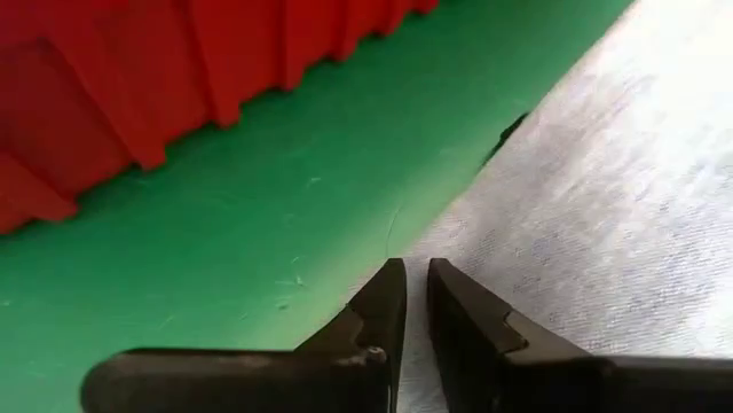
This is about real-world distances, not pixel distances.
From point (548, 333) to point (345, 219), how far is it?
0.091 meters

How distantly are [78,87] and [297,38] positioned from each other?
70 mm

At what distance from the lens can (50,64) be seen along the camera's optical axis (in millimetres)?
82

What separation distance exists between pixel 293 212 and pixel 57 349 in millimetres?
82

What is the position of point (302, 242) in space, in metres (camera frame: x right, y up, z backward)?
(-0.024, -0.012, -0.136)

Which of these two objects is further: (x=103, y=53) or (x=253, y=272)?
(x=253, y=272)

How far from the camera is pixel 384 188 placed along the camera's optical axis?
0.151m

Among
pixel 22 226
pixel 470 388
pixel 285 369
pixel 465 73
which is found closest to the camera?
pixel 285 369

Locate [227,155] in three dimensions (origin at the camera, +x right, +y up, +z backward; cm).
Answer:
(-5.7, 2.2, -14.7)

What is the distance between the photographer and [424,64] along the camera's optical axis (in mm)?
185

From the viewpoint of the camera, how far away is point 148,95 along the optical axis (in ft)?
0.357

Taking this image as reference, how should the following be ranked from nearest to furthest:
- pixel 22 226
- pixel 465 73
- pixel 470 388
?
pixel 470 388 < pixel 22 226 < pixel 465 73

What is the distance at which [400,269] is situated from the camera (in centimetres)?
9.6

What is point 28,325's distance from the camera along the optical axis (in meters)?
0.111

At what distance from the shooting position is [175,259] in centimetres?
12.7

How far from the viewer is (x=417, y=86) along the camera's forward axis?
178 millimetres

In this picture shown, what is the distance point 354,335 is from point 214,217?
93mm

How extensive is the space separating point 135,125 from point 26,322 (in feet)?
0.223

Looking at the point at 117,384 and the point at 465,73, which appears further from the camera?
the point at 465,73

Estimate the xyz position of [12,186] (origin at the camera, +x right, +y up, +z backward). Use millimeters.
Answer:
(-94, 6, -97)

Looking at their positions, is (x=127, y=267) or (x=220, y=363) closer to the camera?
(x=220, y=363)

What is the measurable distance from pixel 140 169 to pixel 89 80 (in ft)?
0.172

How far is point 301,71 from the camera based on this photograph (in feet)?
0.493
